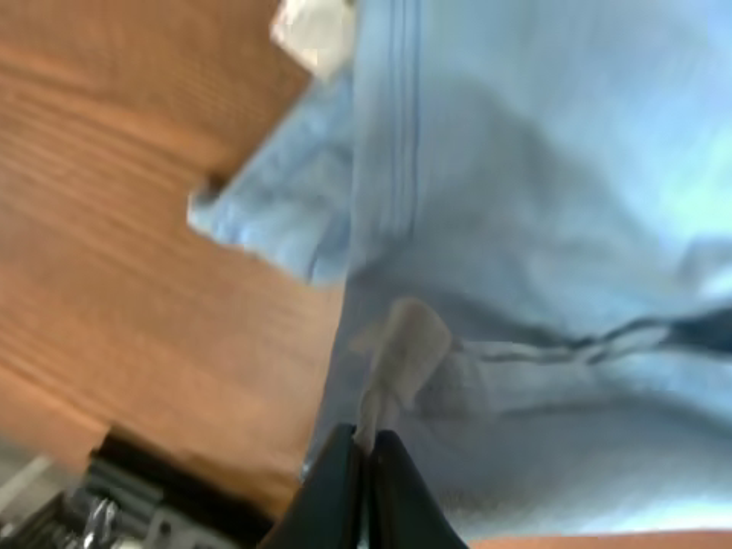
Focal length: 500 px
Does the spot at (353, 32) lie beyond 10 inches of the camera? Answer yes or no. No.
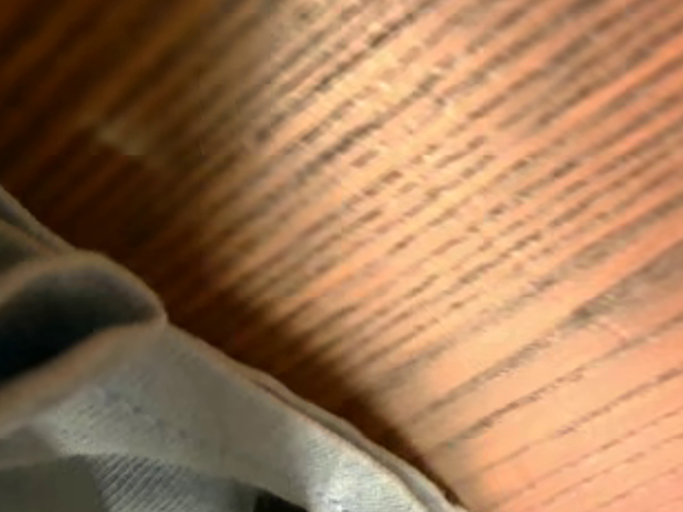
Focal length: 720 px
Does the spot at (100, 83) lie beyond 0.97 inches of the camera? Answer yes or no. Yes.
